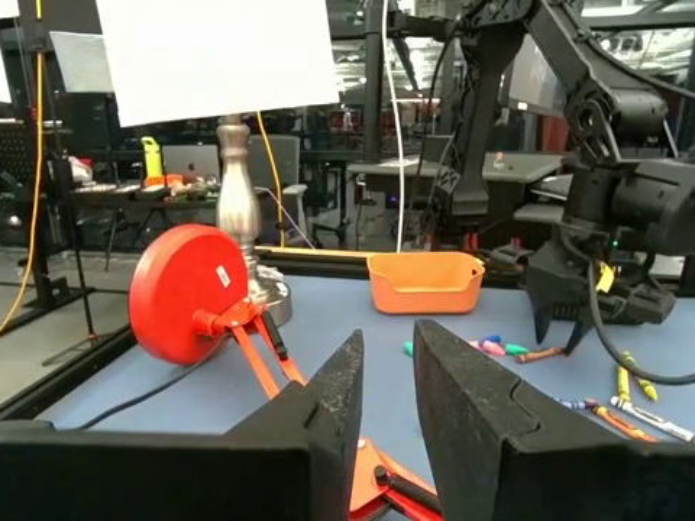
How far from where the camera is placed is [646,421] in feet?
1.32

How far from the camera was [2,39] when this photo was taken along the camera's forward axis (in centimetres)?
309.2

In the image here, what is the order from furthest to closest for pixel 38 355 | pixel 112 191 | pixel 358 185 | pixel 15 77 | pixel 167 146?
pixel 15 77 > pixel 167 146 > pixel 38 355 > pixel 112 191 > pixel 358 185

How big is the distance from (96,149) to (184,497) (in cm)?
325.5

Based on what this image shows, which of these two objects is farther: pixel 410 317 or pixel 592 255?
pixel 410 317

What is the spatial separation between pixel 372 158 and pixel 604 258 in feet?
2.91

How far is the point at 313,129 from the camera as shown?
3.44 metres

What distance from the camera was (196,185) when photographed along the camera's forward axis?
223.3 centimetres

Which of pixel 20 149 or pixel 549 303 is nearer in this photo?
pixel 549 303

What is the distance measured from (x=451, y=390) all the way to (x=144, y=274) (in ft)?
1.33

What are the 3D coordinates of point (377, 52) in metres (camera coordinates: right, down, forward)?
(0.074, -0.524, 1.187)

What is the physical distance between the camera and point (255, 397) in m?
0.44

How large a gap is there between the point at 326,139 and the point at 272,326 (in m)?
3.16

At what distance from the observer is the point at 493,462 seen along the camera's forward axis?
0.06 metres

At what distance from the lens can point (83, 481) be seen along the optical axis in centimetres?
3.5

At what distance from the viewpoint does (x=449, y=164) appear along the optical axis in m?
0.71

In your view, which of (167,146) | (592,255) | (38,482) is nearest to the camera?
(38,482)

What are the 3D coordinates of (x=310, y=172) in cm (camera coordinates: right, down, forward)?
(-27.7, -64.9, 348.4)

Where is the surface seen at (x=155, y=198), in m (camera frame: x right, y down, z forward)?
(-0.858, -0.274, 2.068)

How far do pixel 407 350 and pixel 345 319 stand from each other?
116mm

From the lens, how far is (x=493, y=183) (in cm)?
103.1

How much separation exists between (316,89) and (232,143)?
0.13 m
